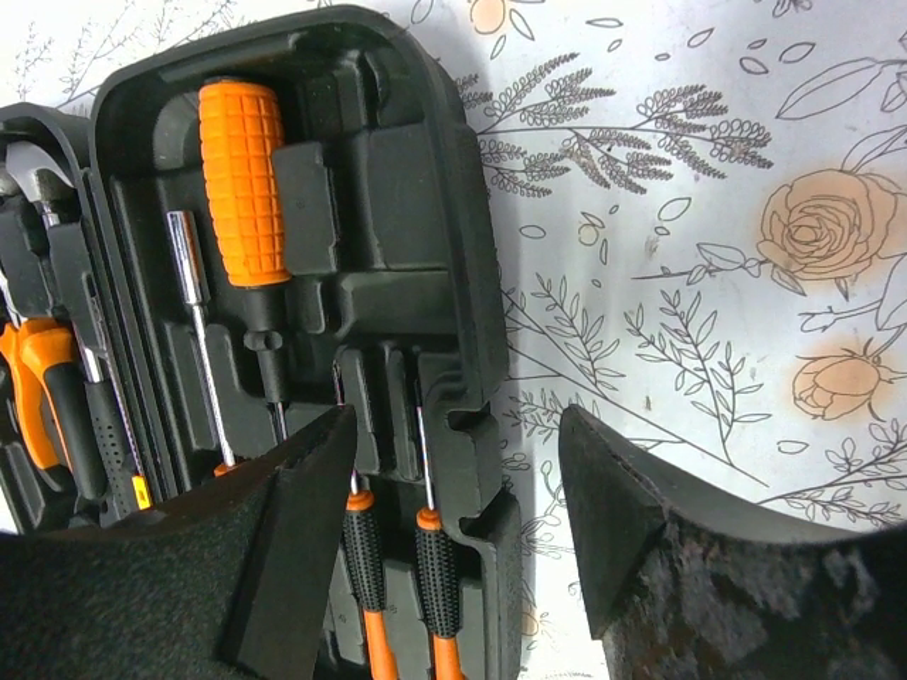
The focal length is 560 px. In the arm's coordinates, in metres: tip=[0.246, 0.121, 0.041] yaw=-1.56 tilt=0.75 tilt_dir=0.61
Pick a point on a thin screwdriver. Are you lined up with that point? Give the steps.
Thin screwdriver: pixel (360, 523)
Going straight down, the gripper lands at: (460, 412)
Gap right in the image ≈ -0.042 m
Gap up in the image ≈ -0.052 m
Image right, in the arm's axes = (cos(yaw), sin(yaw)) = (cos(-1.56), sin(-1.56)) = (0.011, -1.000)
Image up, in the arm's axes = (-sin(yaw), cos(yaw)) = (1.000, 0.011)
Move = gap right × image right + gap up × image up = -0.042 × (0.011, -1.000) + (-0.052) × (1.000, 0.011) = (-0.052, 0.041) m
Target = tip + move = (0.246, 0.121) + (-0.052, 0.041) = (0.194, 0.162) m
Length of the move = √((-0.052)² + 0.041²) = 0.066 m
Lined up (within 0.02 m)? 0.066 ≥ 0.02, so no
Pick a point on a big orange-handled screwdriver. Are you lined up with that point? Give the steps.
Big orange-handled screwdriver: pixel (241, 128)
Going straight down, the gripper lands at: (460, 412)
Gap right in the image ≈ -0.072 m
Gap up in the image ≈ 0.077 m
Image right, in the arm's axes = (cos(yaw), sin(yaw)) = (cos(-1.56), sin(-1.56)) = (0.011, -1.000)
Image up, in the arm's axes = (-sin(yaw), cos(yaw)) = (1.000, 0.011)
Move = gap right × image right + gap up × image up = -0.072 × (0.011, -1.000) + 0.077 × (1.000, 0.011) = (0.076, 0.073) m
Target = tip + move = (0.246, 0.121) + (0.076, 0.073) = (0.322, 0.194) m
Length of the move = √(0.076² + 0.073²) = 0.105 m
Lined up (within 0.02 m)? 0.105 ≥ 0.02, so no
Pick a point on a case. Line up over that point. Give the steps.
Case: pixel (391, 261)
Going straight down, the gripper lands at: (460, 412)
Gap right in the image ≈ -0.025 m
Gap up in the image ≈ 0.039 m
Image right, in the arm's axes = (cos(yaw), sin(yaw)) = (cos(-1.56), sin(-1.56)) = (0.011, -1.000)
Image up, in the arm's axes = (-sin(yaw), cos(yaw)) = (1.000, 0.011)
Move = gap right × image right + gap up × image up = -0.025 × (0.011, -1.000) + 0.039 × (1.000, 0.011) = (0.039, 0.025) m
Target = tip + move = (0.246, 0.121) + (0.039, 0.025) = (0.285, 0.146) m
Length of the move = √(0.039² + 0.025²) = 0.046 m
Lined up before moving (within 0.02 m)? 0.046 ≥ 0.02, so no
